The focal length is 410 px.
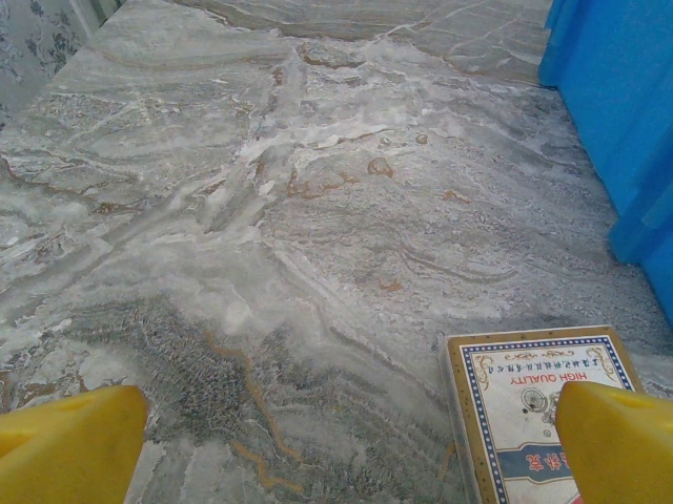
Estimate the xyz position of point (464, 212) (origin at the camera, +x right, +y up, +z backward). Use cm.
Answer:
(6.0, 2.0, -20.1)

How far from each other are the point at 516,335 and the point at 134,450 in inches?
4.71

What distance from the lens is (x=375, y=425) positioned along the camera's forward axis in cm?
14.3

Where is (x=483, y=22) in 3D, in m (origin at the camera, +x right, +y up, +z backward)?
(0.110, 0.180, -0.319)

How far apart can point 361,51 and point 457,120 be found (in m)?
0.10

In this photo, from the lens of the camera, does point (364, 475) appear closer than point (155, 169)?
Yes

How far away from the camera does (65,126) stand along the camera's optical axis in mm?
255

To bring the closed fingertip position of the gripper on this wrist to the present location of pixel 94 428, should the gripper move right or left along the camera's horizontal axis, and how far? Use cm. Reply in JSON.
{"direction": "left", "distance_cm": 4.8}

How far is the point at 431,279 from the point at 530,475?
8.2 centimetres

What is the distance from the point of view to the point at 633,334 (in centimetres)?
16.0

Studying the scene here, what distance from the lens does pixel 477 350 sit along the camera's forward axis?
0.14 meters

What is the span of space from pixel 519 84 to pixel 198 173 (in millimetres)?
209

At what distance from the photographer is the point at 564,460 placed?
0.387ft

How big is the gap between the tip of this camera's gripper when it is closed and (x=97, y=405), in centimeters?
5.1

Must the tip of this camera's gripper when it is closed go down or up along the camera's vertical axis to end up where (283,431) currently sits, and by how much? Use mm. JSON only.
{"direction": "down", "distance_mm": 27}

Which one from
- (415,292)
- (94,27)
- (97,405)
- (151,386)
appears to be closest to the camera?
(97,405)

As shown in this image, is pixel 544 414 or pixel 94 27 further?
pixel 94 27

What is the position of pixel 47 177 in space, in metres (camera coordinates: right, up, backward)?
(-0.163, 0.042, -0.227)

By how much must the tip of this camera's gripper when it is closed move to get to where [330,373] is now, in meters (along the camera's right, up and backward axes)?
(-0.005, -0.010, -0.062)

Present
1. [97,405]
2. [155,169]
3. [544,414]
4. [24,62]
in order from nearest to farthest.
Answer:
[97,405] < [544,414] < [155,169] < [24,62]

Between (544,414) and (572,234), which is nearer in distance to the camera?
(544,414)

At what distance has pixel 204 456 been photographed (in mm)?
139

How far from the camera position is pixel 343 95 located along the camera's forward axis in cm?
26.5

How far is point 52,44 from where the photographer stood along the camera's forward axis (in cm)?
36.0

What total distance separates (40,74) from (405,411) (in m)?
0.40

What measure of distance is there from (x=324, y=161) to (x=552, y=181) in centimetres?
12.0

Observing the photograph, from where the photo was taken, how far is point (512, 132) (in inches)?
9.31
